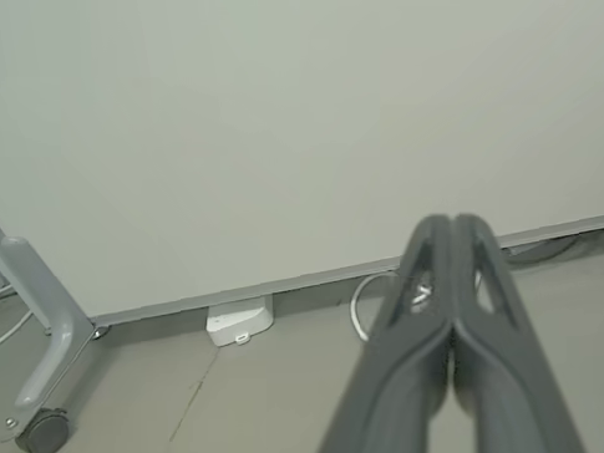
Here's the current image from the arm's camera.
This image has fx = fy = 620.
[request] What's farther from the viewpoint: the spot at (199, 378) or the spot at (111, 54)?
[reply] The spot at (199, 378)
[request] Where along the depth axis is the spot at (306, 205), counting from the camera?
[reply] 32.5 inches
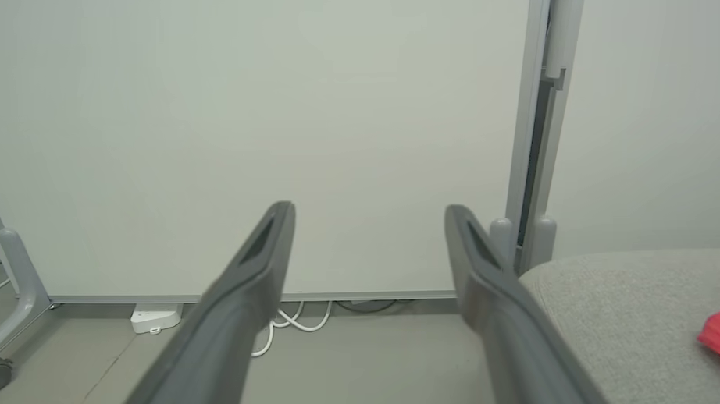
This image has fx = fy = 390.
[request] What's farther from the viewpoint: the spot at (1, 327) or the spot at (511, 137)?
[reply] The spot at (1, 327)
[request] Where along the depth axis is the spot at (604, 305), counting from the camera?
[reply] 12.8 inches
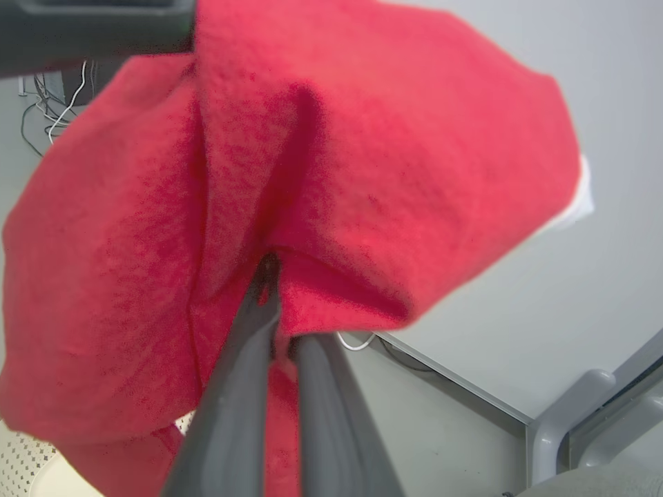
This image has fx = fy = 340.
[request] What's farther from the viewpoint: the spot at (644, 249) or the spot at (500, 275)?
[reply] The spot at (500, 275)
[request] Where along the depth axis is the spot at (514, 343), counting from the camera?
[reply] 24.6 inches
